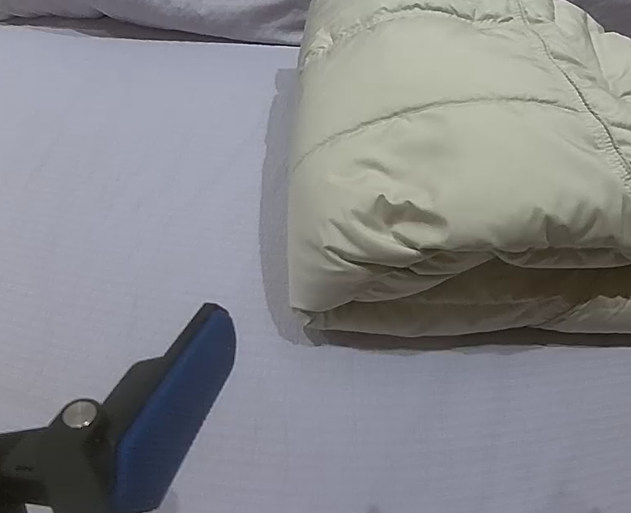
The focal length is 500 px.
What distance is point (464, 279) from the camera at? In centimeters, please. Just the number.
26.1
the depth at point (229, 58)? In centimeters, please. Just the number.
45.3
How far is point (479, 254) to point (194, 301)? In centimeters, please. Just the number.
16.8
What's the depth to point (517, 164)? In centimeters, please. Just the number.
21.9
